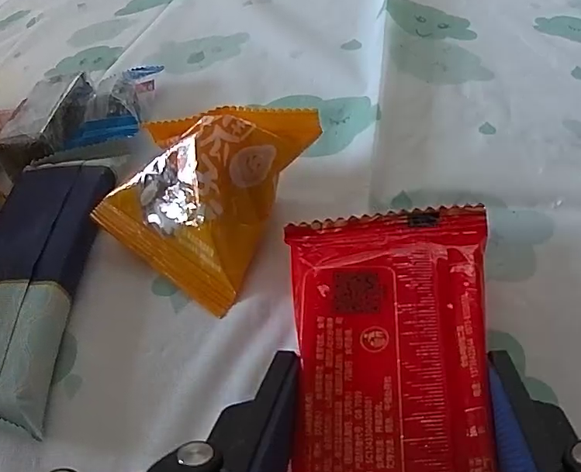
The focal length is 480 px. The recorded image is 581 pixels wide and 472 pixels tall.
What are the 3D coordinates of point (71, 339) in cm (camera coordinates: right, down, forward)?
(-7.8, 3.5, 15.2)

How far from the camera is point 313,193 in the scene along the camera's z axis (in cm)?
17.6

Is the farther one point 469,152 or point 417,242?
point 469,152

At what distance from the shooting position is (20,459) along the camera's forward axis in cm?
12.5

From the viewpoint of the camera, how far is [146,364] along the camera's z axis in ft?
0.465

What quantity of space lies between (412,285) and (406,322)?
0.037 ft

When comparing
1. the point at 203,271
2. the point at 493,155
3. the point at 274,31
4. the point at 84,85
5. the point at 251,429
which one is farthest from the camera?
the point at 274,31

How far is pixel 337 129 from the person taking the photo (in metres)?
0.199

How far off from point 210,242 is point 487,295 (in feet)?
0.288

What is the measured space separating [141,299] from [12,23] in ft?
1.499

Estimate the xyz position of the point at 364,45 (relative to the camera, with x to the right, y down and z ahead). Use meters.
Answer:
(0.038, -0.105, 0.245)

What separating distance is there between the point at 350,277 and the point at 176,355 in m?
0.060

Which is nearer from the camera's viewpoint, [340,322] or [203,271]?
[340,322]

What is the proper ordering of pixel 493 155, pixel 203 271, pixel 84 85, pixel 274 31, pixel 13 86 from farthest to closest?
pixel 13 86
pixel 274 31
pixel 84 85
pixel 493 155
pixel 203 271

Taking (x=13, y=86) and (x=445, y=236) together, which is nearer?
(x=445, y=236)

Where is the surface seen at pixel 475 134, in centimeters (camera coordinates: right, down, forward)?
(7.6, -4.3, 18.5)

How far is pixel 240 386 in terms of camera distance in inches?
5.18

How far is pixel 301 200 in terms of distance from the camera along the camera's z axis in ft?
0.574

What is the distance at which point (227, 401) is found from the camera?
0.423 ft

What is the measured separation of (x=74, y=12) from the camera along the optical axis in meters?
0.389

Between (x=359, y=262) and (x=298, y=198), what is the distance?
53 mm

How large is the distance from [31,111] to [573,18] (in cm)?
32.9

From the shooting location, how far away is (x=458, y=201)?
163mm
